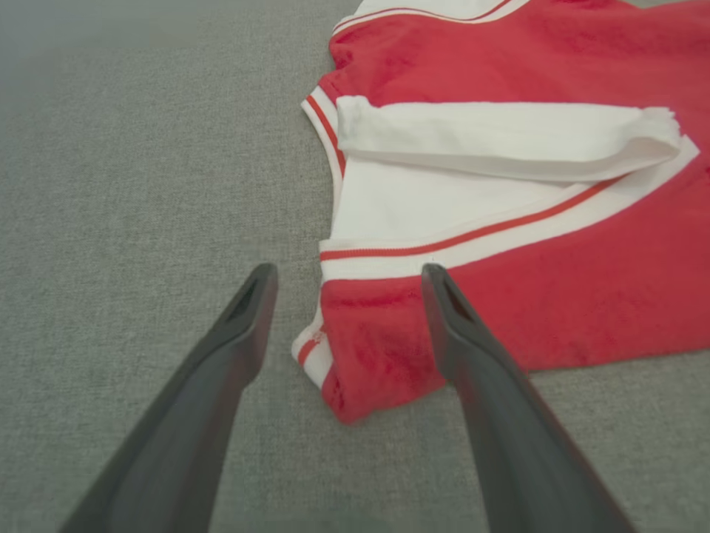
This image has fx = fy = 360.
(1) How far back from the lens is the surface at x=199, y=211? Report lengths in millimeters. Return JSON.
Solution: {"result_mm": 168}
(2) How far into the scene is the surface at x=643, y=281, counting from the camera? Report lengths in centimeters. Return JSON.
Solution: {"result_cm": 13.3}
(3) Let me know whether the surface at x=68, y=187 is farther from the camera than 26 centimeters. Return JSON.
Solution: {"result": false}
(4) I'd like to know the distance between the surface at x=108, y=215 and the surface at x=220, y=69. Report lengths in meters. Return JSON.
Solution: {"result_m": 0.124}
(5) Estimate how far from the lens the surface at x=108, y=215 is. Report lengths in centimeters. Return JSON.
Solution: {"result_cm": 17.2}
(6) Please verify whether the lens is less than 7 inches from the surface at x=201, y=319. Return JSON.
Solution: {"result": true}
